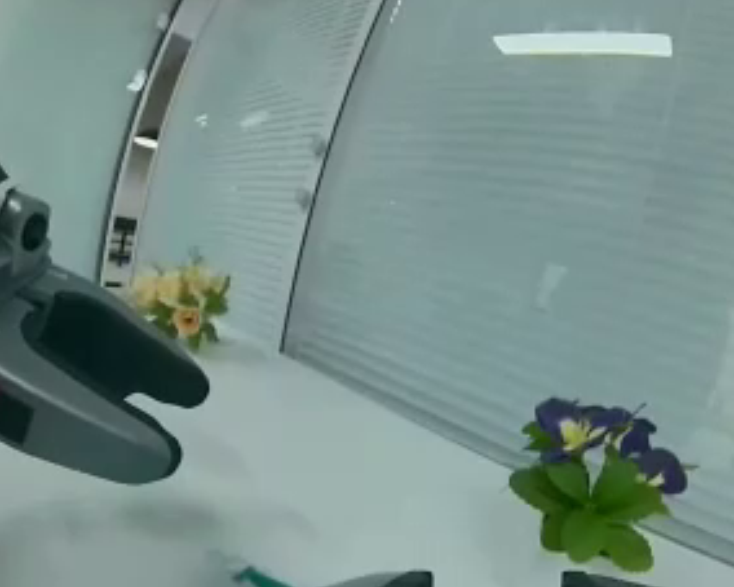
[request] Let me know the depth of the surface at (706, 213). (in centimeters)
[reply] 31.1 cm
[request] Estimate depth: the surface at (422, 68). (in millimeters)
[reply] 615 mm
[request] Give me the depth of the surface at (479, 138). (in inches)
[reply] 20.6 in
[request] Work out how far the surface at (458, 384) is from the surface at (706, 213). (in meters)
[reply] 0.363 m
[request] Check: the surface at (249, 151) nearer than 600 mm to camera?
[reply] nope
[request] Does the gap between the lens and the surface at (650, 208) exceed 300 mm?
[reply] yep
